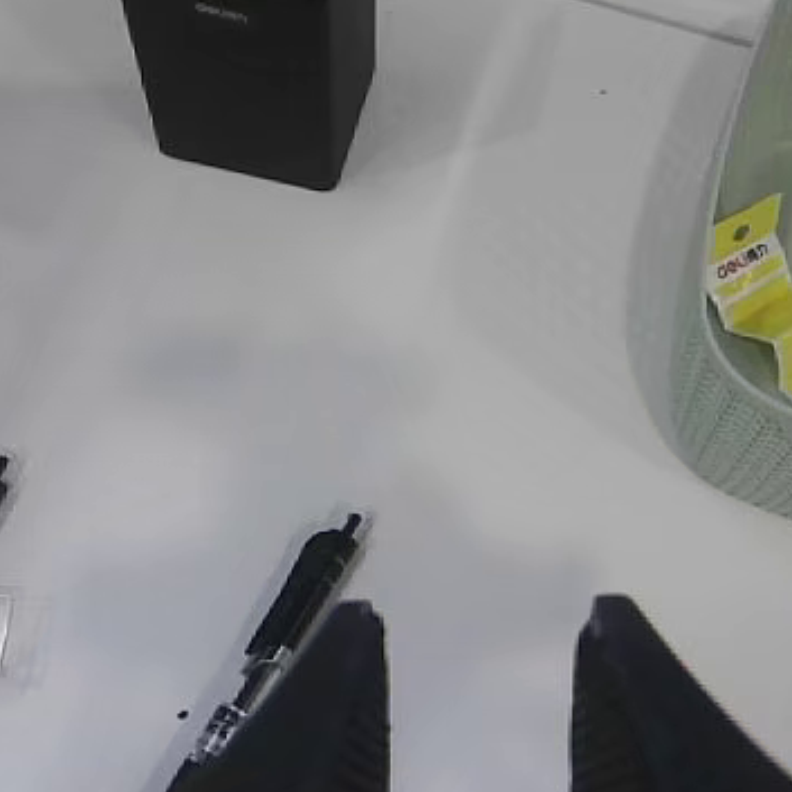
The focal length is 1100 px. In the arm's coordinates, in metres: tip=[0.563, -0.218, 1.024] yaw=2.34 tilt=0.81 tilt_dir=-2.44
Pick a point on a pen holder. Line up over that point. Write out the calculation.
Pen holder: at (254, 75)
Where the gripper would land: (410, 772)
Offset right in the picture ≈ -0.059 m
Offset up in the picture ≈ 0.234 m
Picture right, in the arm's axes = (cos(yaw), sin(yaw)) = (cos(2.34), sin(2.34)) = (-0.696, 0.718)
Picture up, in the arm's axes = (-sin(yaw), cos(yaw)) = (-0.718, -0.696)
Move = offset right × picture right + offset up × picture up = -0.059 × (-0.696, 0.718) + 0.234 × (-0.718, -0.696) = (-0.127, -0.205) m
Goal = tip + move = (0.563, -0.218) + (-0.127, -0.205) = (0.436, -0.423) m
Distance to move = √((-0.127)² + (-0.205)²) = 0.241 m
Lined up to begin with (within 0.02 m)? 0.241 ≥ 0.02, so no
